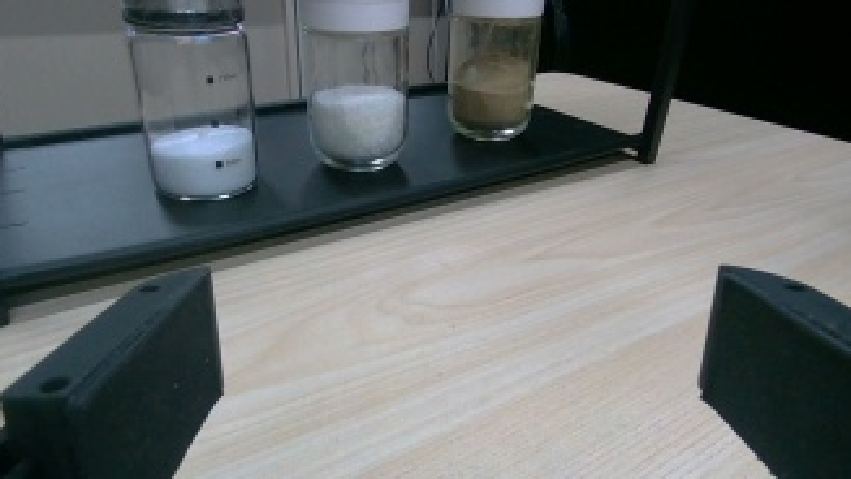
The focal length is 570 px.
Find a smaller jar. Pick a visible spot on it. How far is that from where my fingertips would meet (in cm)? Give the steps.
Where the fingertips would meet: pixel (461, 287), depth ≈ 11.4 cm
Smaller jar: pixel (180, 6), depth ≈ 25.1 cm
Forward = object depth - fingertip depth = 25.1 - 11.4 = 13.7 cm
Right of the fingertips ≈ -11.3 cm
Down from the fingertips ≈ -11.6 cm
Straight-line distance = √(forward² + right² + down²) = √(13.7² + (-11.3)² + (-11.6)²) = 21.2 cm
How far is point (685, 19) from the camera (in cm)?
34.8
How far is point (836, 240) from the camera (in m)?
0.298
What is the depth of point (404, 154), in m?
0.371
